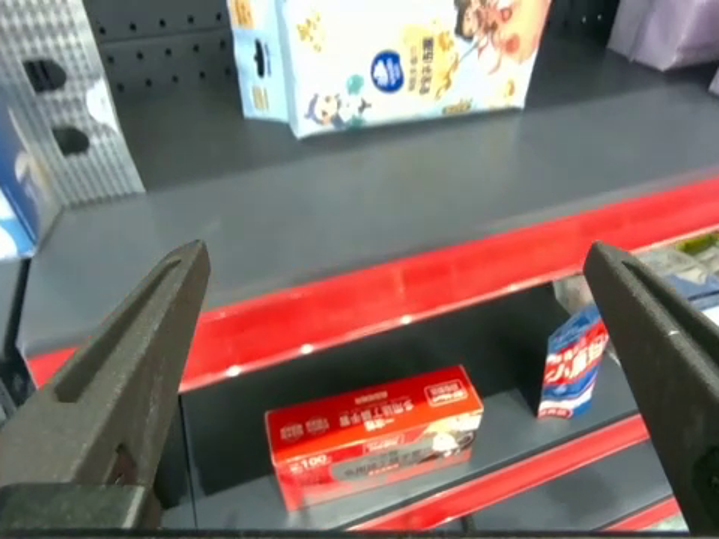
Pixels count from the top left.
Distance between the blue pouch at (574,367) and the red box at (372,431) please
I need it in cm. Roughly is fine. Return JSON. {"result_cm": 28}
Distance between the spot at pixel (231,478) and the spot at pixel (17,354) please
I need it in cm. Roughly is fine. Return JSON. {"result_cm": 43}
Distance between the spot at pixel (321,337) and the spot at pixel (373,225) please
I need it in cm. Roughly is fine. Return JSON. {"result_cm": 8}
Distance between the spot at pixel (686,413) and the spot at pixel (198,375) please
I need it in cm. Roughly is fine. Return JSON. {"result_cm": 24}
